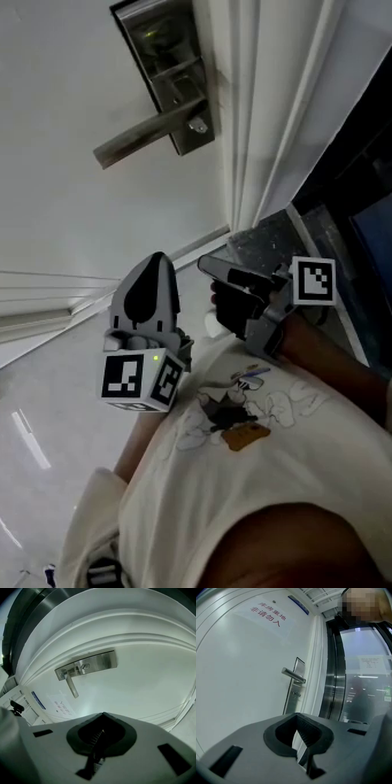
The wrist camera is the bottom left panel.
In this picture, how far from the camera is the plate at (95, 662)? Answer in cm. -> about 22.2 cm
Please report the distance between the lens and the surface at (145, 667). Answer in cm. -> about 19.3 cm
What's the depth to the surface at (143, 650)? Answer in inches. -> about 6.4 in
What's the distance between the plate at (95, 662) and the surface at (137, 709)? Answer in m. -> about 0.377 m
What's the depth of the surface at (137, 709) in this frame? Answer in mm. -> about 314 mm
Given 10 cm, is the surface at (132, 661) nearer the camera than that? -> no
